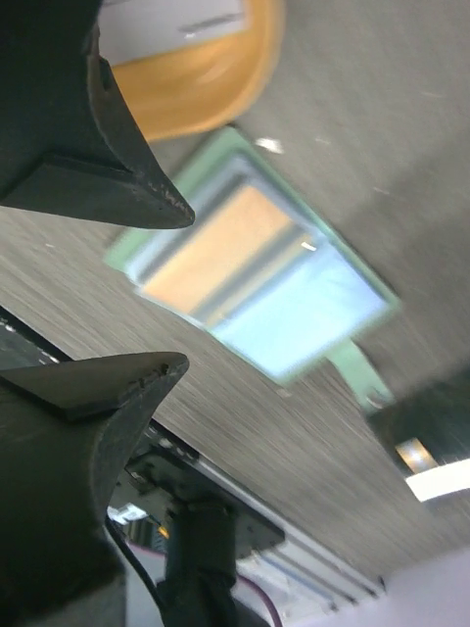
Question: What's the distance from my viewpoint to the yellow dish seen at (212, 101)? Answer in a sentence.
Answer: The camera's distance to the yellow dish seen at (212, 101) comes out to 184 mm.

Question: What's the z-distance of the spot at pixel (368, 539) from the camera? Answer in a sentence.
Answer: Looking through the camera, the spot at pixel (368, 539) is about 475 mm away.

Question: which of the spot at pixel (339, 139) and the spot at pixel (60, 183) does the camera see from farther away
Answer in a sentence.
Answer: Of the spot at pixel (339, 139) and the spot at pixel (60, 183), the one farther from the camera is the spot at pixel (339, 139).

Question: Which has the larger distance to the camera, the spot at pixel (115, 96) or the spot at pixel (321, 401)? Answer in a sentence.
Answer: Between the spot at pixel (321, 401) and the spot at pixel (115, 96), the one that lies farther from the camera is the spot at pixel (321, 401).

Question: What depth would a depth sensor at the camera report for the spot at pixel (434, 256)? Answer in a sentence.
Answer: From the viewpoint of this photo, the spot at pixel (434, 256) is 257 mm away.

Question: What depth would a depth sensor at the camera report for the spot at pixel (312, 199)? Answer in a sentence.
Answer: The image puts the spot at pixel (312, 199) at a depth of 232 mm.

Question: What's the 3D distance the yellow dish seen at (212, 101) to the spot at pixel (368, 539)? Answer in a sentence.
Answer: In the real scene, the yellow dish seen at (212, 101) and the spot at pixel (368, 539) are separated by 477 mm, point to point.

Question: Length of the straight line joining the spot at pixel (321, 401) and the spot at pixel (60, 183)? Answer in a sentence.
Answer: In the real scene, the spot at pixel (321, 401) and the spot at pixel (60, 183) are separated by 282 mm, point to point.

